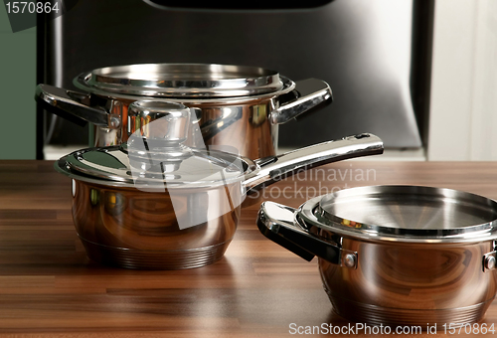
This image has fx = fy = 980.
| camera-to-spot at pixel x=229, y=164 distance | 35.2 in |
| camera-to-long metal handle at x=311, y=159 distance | 37.7 in |
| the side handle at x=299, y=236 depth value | 30.4 in |
